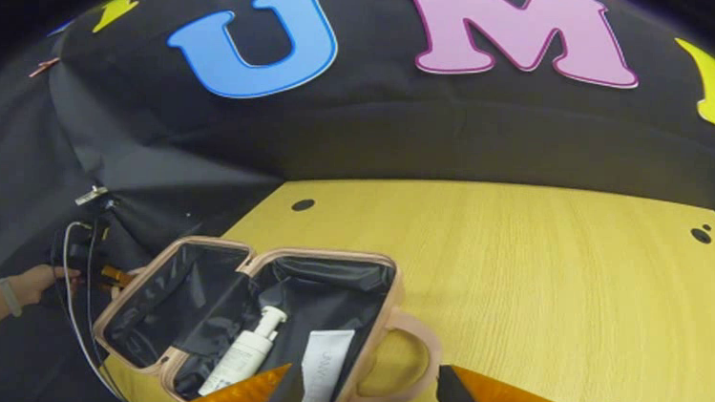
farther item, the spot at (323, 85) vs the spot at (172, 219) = spot at (172, 219)
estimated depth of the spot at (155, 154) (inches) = 21
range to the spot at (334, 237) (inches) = 20
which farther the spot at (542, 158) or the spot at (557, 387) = spot at (542, 158)
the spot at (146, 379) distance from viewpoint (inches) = 11
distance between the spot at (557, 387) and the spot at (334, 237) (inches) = 17
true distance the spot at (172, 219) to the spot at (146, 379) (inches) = 20
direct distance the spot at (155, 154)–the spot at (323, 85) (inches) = 16
